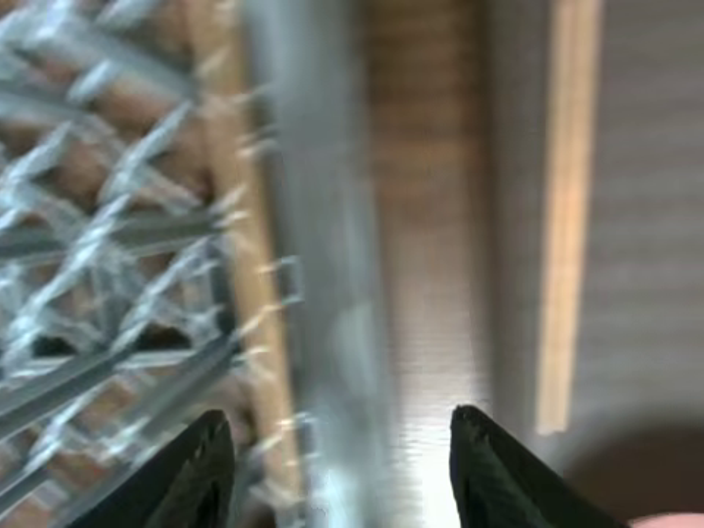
Need depth of pixel 433,474 from the camera. [millimeters] Format: JSON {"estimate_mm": 209}
how far is pixel 219,336 from pixel 433,474 in real life
[millimeters] Format: JSON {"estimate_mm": 111}
Distance between pixel 474,307 and pixel 46,216 please
[millimeters] Format: JSON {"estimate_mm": 185}
Find the depth of pixel 219,336. [millimeters] Format: JSON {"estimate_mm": 194}
Looking at this photo, what's the depth of pixel 110,207, in millimeters? Format: JSON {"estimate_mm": 196}
